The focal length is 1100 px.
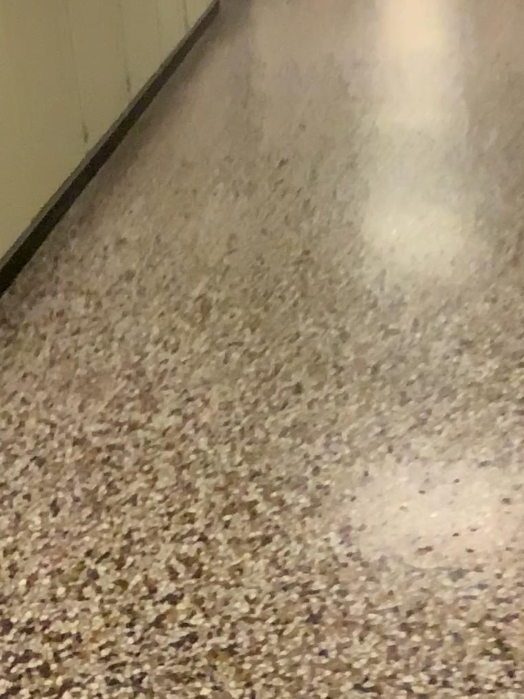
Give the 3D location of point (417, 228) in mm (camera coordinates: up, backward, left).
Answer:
(390, -3534, -503)

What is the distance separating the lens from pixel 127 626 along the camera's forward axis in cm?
199

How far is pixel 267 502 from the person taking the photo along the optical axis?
2292mm

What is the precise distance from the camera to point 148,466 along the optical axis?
243 centimetres

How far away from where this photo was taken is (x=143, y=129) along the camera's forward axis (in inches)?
180

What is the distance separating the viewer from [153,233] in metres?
3.61

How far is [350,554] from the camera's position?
2.13m

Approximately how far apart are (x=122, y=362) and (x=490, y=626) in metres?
1.26

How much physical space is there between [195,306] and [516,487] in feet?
3.84

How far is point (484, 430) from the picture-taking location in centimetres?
247

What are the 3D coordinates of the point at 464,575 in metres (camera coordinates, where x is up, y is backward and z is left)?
(-0.41, -2.06, -0.37)

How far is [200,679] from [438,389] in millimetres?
1028

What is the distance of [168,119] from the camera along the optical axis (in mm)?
4683

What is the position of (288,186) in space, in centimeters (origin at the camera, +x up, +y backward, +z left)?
(58, -392, -9)

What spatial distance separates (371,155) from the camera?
4.17 meters
